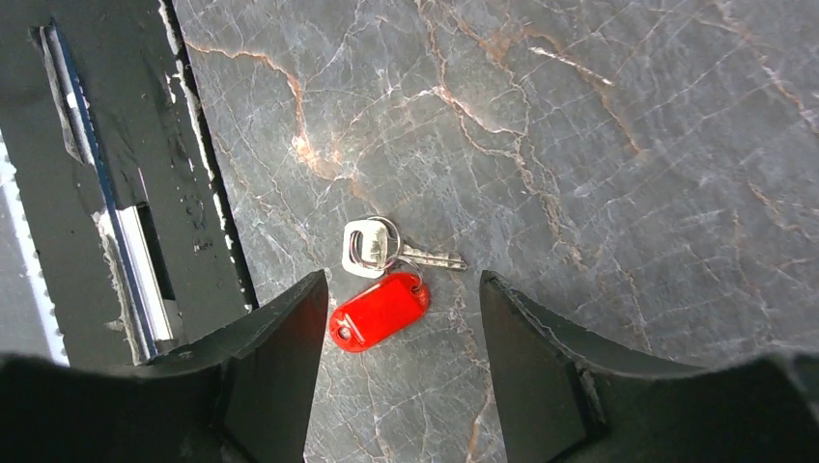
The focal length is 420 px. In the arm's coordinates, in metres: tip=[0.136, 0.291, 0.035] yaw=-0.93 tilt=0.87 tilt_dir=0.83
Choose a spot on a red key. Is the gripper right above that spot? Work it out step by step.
Red key: at (374, 315)
Where the gripper would land: (417, 270)
Error right in the picture ~ -0.017 m
Error up in the picture ~ -0.019 m
Picture right, in the arm's axes = (cos(yaw), sin(yaw)) = (cos(-0.93), sin(-0.93)) = (0.598, -0.802)
Picture up, in the arm's axes = (-sin(yaw), cos(yaw)) = (0.802, 0.598)
Move = error right * picture right + error up * picture up = -0.017 * (0.598, -0.802) + (-0.019) * (0.802, 0.598) = (-0.025, 0.002) m
Target = tip + move = (0.136, 0.291) + (-0.025, 0.002) = (0.111, 0.293) m
Length of the move = sqrt((-0.025)**2 + 0.002**2) = 0.025 m
Lined up (within 0.02 m)? 0.025 >= 0.02, so no
